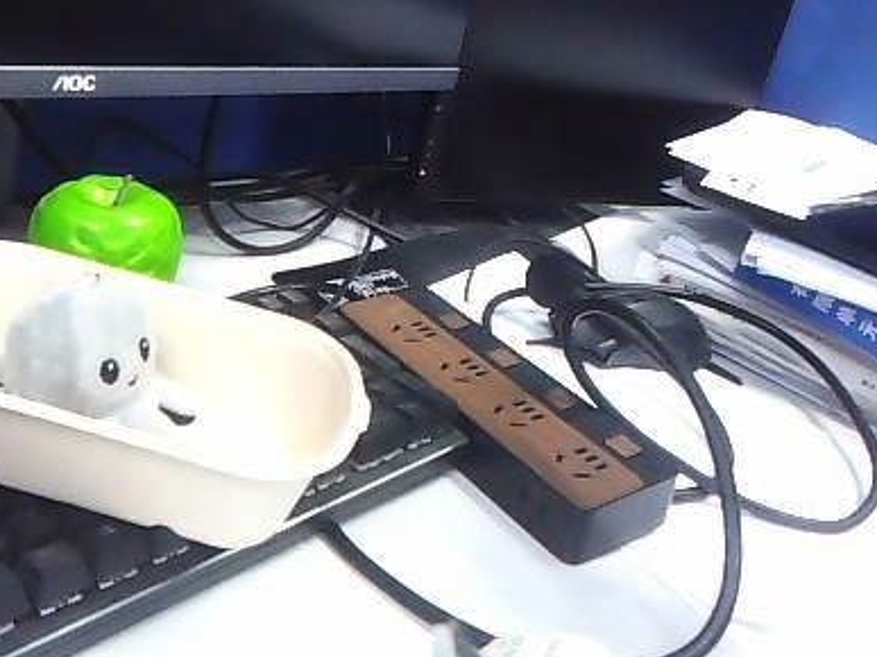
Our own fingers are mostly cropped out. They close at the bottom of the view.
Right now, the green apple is 0.43 metres from the gripper tips.
